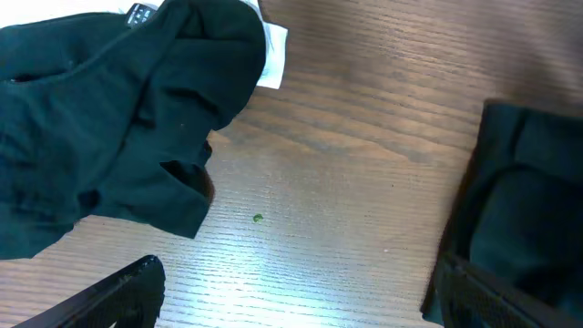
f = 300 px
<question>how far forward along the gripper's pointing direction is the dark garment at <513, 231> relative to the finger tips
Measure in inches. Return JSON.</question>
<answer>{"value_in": 5.3}</answer>
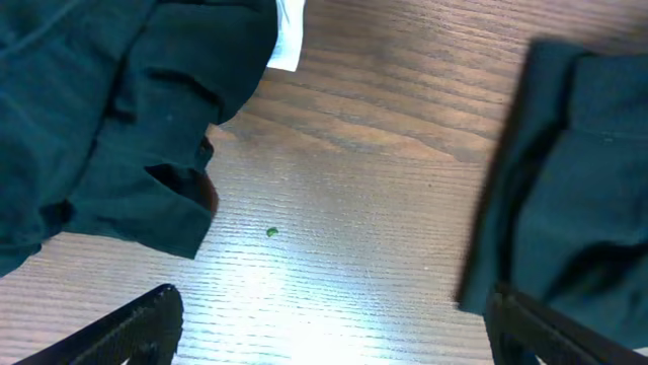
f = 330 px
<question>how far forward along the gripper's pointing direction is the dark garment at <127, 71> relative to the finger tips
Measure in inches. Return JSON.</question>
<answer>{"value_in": 5.0}</answer>
